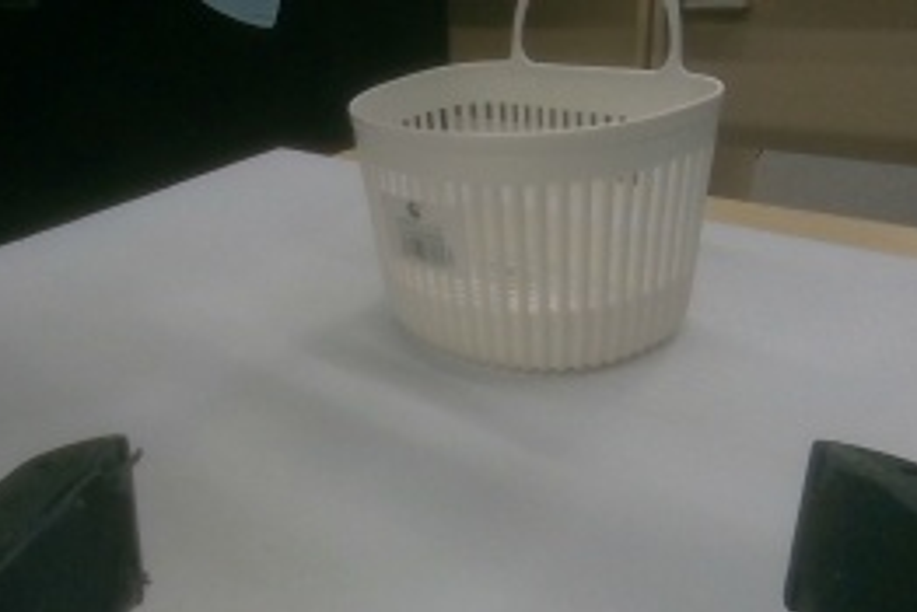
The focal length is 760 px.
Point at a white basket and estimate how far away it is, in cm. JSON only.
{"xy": [533, 162], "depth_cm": 27.3}
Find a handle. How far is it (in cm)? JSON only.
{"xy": [523, 61], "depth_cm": 37.2}
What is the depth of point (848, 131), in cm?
135.4
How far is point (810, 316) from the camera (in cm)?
34.1
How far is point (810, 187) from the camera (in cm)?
144.5
